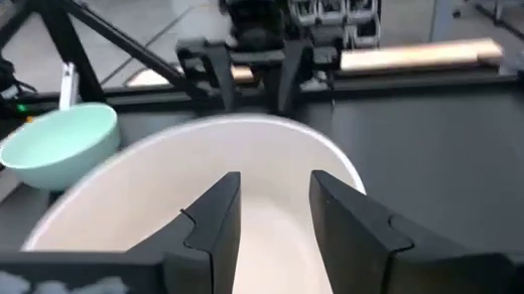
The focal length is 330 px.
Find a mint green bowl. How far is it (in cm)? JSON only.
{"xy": [61, 145], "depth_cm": 47.5}
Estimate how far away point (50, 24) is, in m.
0.546
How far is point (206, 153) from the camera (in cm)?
23.4
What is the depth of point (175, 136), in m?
0.228
